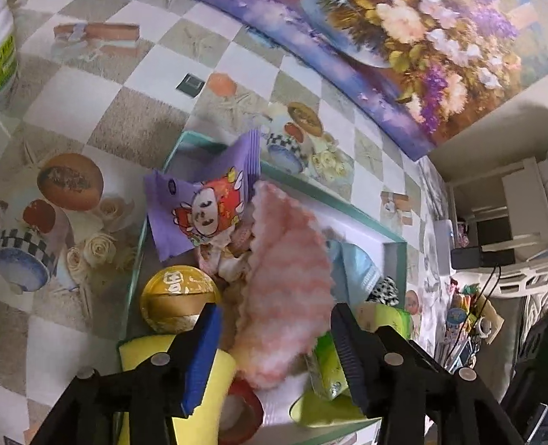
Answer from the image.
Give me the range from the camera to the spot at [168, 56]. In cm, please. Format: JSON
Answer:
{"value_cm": 19.7}
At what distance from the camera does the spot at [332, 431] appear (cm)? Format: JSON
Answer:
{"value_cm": 20.1}
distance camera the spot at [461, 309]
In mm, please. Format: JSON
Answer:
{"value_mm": 457}
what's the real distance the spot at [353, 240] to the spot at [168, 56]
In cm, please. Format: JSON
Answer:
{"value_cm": 27.6}
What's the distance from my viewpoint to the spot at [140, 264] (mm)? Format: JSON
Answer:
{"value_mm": 138}
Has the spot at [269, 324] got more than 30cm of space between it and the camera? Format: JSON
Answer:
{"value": false}
